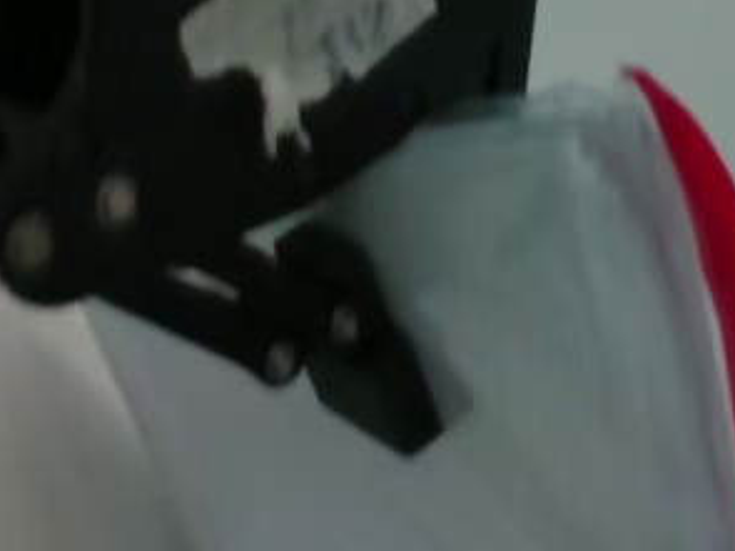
(1) distance camera the point at 389,277
No need to be exact. Don't use digits.
Solution: Sixteen centimetres.
(2) What is the depth value of the point at 409,385? No need to be exact. Don't use digits.
Solution: Seventeen centimetres.
(3) How far is the point at 671,61 from me, looking through this camera? No need to be exact. Don't use digits.
Solution: Forty-five centimetres.
(4) Depth of the point at 300,118 from the viewer? No need to be exact. Don't use digits.
Solution: Fourteen centimetres.
(5) What's the camera depth reading for the point at 399,307? No need to be exact. Don't use digits.
Solution: Sixteen centimetres.
(6) Work out how far the point at 38,238 is from the camera's viewpoint. No need to be exact. Don't use digits.
Solution: Thirteen centimetres.
(7) Find the depth of the point at 449,208. No need to be exact. Don't use digits.
Solution: Fifteen centimetres.
